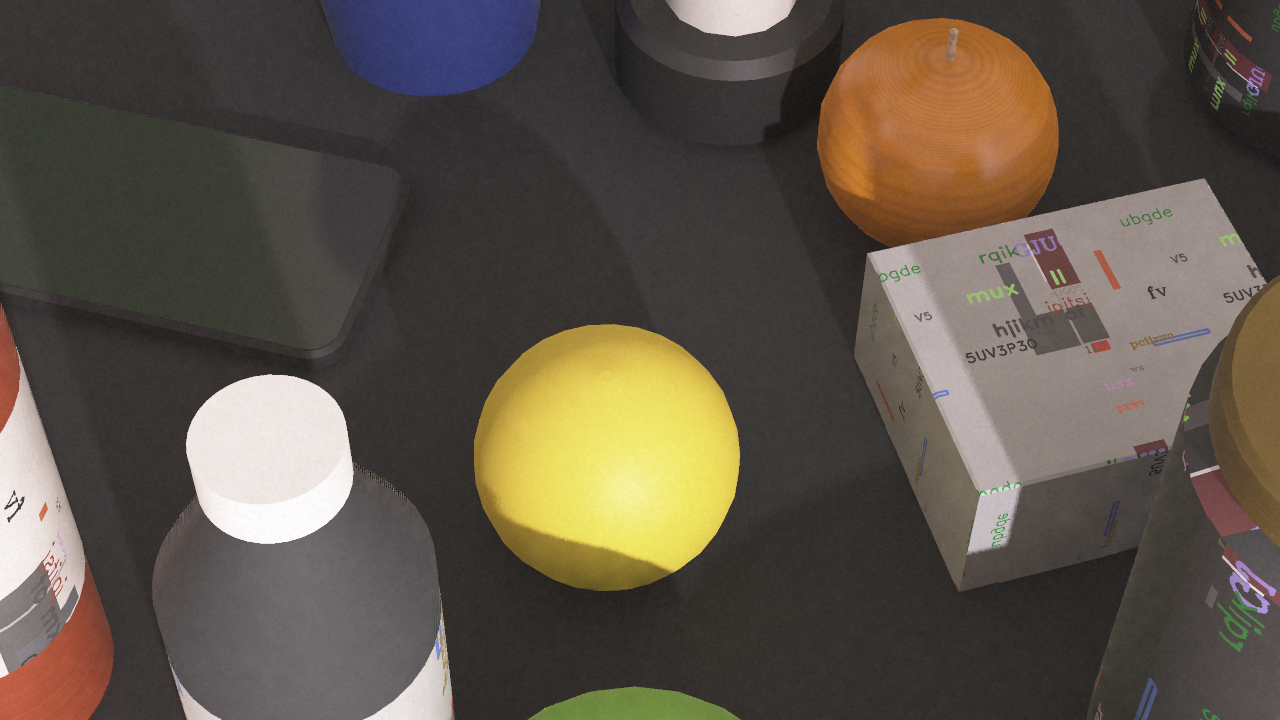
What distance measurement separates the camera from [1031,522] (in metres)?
0.577

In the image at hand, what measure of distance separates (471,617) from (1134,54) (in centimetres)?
28.3

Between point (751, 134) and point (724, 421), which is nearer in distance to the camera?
point (724, 421)

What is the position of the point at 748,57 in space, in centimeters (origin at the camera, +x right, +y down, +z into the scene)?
(3.1, -8.7, 66.4)

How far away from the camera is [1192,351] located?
586mm

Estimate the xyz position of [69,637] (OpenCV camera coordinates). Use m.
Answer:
(-0.135, 0.066, 0.546)

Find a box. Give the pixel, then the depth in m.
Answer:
[1048, 370], 0.582 m

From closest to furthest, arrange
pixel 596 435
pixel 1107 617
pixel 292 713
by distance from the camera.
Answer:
pixel 292 713 < pixel 596 435 < pixel 1107 617

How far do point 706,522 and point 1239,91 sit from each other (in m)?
0.228

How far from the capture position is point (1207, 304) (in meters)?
0.596

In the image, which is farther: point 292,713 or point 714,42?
point 714,42

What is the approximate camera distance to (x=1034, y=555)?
59.0 cm

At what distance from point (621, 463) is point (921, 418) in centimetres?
8.9

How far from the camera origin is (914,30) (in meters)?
0.637

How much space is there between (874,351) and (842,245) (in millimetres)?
56

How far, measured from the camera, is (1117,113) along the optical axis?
2.297ft

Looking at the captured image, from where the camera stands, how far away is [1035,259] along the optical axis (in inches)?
23.81

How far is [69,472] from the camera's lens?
617mm
